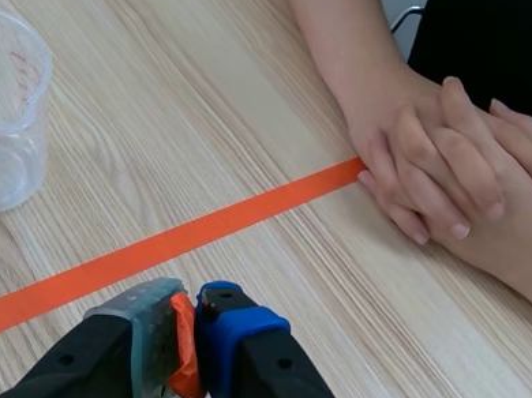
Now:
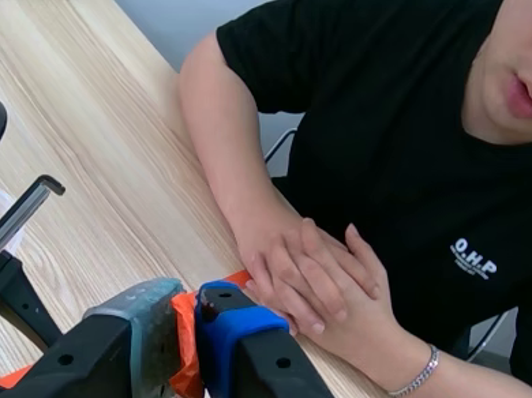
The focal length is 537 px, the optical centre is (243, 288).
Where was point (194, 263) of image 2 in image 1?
[291, 148]
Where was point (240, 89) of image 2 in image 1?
out of view
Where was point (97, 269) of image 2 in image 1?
[165, 152]
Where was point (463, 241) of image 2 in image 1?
out of view
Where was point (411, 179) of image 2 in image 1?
out of view
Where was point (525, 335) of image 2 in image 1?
out of view
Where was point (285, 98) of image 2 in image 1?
out of view
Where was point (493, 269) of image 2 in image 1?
out of view
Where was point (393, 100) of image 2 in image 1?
out of view
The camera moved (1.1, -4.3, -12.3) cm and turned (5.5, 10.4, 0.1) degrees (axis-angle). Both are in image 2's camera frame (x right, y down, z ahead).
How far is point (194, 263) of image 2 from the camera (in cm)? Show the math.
Match in image 1: (291, 148)
Lens distortion: small
With the camera's turn undone = (291, 148) rotated by (-5.5, -10.4, -0.1) degrees = (193, 202)
Shift in y = 202 - 263 = -61 px
Pixels from centre = 202 - 288 = -86 px
Depth = (focal length * move down - pixels from centre * move ahead) / shift = (537 * (-4.3) - (-86) * (-12.3)) / (-61) = (-2309.1 - 1057.8) / (-61) = -3366.9 / (-61) = 55.2 cm
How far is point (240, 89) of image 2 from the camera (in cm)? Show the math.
Match in image 1: out of view, so can't triangulate
Estimated depth: about 63.9 cm
